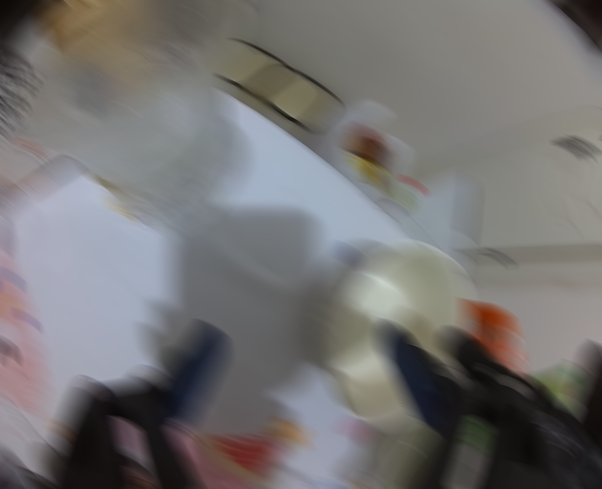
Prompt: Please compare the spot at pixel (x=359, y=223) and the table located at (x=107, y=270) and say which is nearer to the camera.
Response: The table located at (x=107, y=270)

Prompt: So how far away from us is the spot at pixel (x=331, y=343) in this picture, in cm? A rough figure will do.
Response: Around 11cm

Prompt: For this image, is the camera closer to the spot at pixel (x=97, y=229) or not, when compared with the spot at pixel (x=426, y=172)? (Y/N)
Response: Y

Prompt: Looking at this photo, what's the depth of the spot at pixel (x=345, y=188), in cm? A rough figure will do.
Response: Around 18cm

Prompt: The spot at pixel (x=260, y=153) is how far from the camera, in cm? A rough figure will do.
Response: Around 16cm

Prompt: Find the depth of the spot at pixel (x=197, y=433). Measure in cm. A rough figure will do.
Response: Around 13cm

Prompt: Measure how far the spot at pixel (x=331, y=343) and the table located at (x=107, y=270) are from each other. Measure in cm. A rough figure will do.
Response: Around 15cm

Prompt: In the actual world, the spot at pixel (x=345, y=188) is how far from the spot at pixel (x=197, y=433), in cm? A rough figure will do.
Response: Around 22cm

